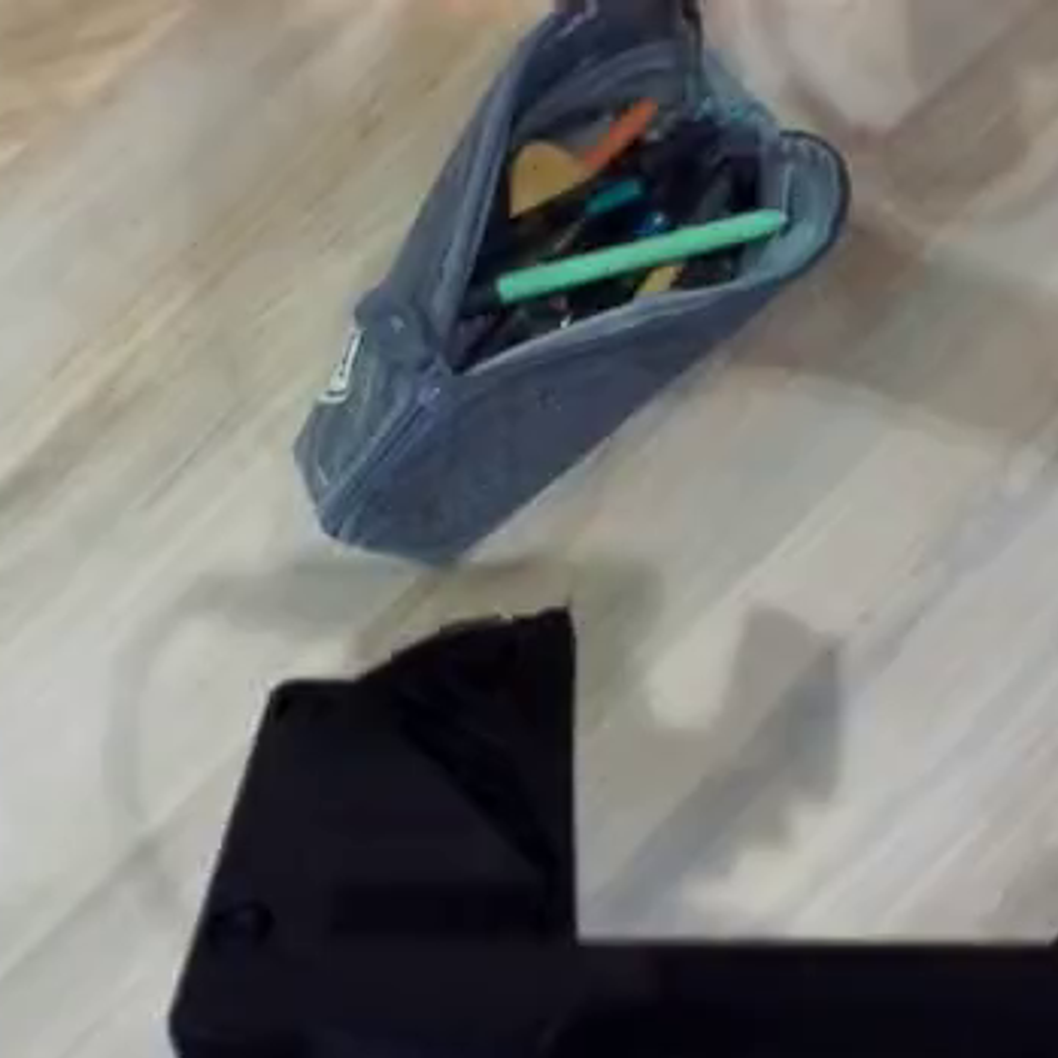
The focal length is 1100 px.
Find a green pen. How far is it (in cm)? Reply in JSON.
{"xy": [744, 228], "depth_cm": 40.9}
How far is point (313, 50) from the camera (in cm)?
44.8
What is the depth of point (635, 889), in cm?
43.5
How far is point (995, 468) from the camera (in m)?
0.467
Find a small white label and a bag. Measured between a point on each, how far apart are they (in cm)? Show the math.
Small white label: at (331, 395), depth ≈ 39.6 cm
Bag: at (435, 444), depth ≈ 36.3 cm
Offset across the image ≈ 4.6 cm
Depth offset = 39.6 - 36.3 = 3.3 cm
Total distance = √(offset across the image² + depth offset²) = √(4.6² + 3.3²) = 5.7 cm
